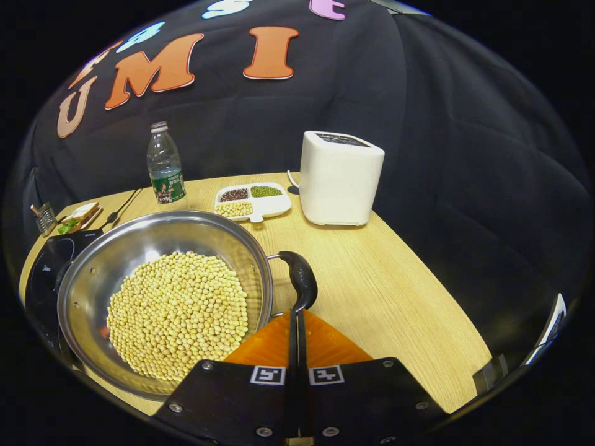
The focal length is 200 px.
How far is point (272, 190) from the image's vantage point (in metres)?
0.44

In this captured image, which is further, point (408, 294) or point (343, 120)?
point (343, 120)

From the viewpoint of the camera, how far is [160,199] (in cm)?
28.3

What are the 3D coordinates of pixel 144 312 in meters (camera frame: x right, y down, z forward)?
(-0.182, 0.119, 0.159)

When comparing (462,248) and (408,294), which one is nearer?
(408,294)

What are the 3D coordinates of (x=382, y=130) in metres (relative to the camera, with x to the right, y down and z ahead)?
(0.310, -0.383, 0.601)

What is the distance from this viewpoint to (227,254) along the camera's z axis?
0.800ft

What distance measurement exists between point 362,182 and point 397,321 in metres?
0.23

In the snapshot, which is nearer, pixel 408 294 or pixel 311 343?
pixel 311 343

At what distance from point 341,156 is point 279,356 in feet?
0.90

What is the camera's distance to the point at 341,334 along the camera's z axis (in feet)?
0.32

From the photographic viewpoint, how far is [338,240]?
321 millimetres

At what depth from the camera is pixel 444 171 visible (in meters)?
0.53

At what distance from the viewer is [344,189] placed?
29.8 centimetres

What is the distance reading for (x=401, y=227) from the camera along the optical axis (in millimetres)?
735

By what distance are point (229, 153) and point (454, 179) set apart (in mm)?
762

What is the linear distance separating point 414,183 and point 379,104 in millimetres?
357

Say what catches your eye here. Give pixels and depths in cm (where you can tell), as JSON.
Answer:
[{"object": "induction cooktop", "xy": [46, 272]}, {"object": "table", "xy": [393, 292], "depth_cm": 22.7}, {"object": "pot", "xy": [163, 297], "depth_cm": 18.5}]
